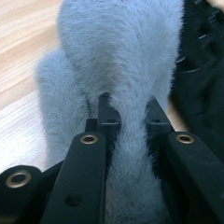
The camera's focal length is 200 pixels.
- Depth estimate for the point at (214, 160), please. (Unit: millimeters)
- 64 mm.
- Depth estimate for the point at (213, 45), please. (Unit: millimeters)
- 168 mm.
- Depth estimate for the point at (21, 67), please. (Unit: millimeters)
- 168 mm.
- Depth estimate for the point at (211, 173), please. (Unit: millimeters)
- 58 mm.
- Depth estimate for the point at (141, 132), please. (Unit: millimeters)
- 89 mm.
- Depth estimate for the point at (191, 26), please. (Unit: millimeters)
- 173 mm.
